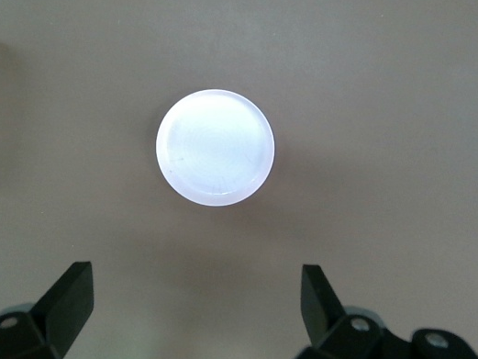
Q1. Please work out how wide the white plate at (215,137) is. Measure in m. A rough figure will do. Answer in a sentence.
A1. The width across the white plate at (215,137) works out to 0.18 m.

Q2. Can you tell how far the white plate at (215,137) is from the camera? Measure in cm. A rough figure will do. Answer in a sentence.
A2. Measured from the camera, the white plate at (215,137) is 56 cm away.

